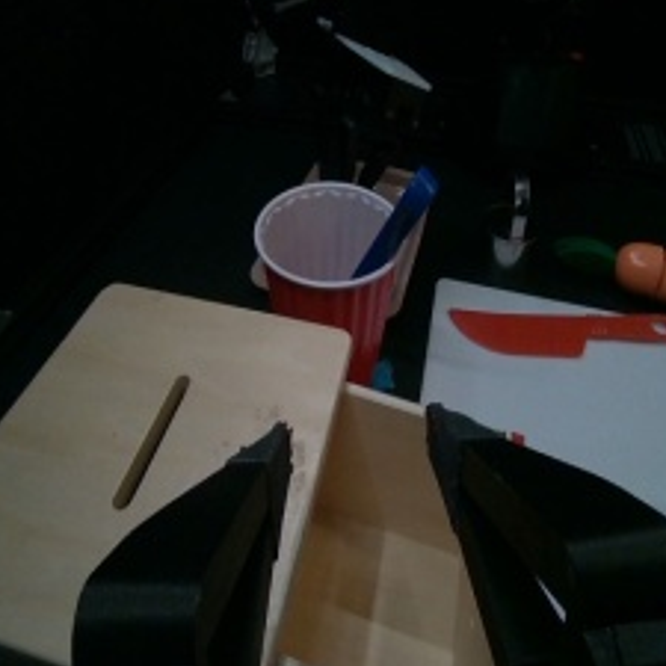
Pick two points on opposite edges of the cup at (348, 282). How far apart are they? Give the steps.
Physical size ≈ 7.2 cm
Edges: (267, 282), (392, 282)
Size in pixels = 392 - 267 = 125 px
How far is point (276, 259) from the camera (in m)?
0.299
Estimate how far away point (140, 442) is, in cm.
18.9
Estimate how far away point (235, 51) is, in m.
0.664
